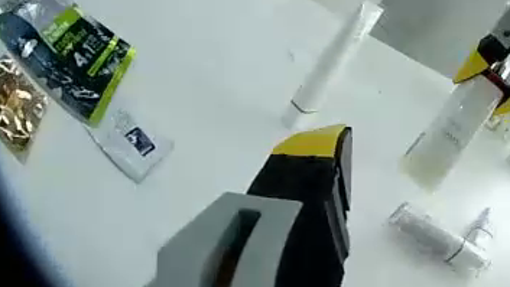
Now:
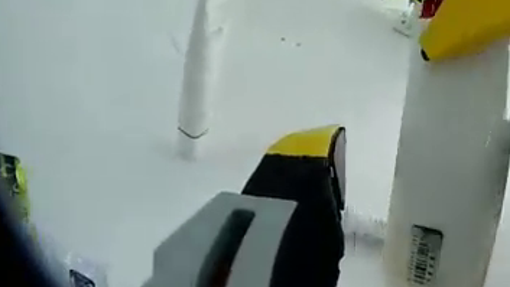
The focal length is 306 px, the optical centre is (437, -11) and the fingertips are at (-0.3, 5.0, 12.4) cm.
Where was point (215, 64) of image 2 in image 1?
[340, 69]
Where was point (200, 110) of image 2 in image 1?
[319, 91]
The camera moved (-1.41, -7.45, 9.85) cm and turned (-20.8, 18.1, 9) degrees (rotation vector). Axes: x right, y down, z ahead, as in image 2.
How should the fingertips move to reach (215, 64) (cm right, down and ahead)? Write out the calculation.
Match in image 1: (340, 69)
Lens distortion: too large to triangulate
Estimated depth ≈ 19.9 cm
Right of the camera ≈ -18.3 cm
Down from the camera ≈ 6.2 cm
From the fingertips = (right, down, depth) - fingertips = (-18.3, 6.2, 19.9) - (-0.3, 5.0, 12.4) = (-18.0, 1.2, 7.5) cm
Between the fingers? no
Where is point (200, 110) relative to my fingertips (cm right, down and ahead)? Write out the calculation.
Match in image 1: (319, 91)
Lens distortion: too large to triangulate
Estimated depth ≈ 18.6 cm
Right of the camera ≈ -20.2 cm
Down from the camera ≈ 10.3 cm
From the fingertips = (right, down, depth) - fingertips = (-20.2, 10.3, 18.6) - (-0.3, 5.0, 12.4) = (-19.9, 5.3, 6.2) cm
Between the fingers? no
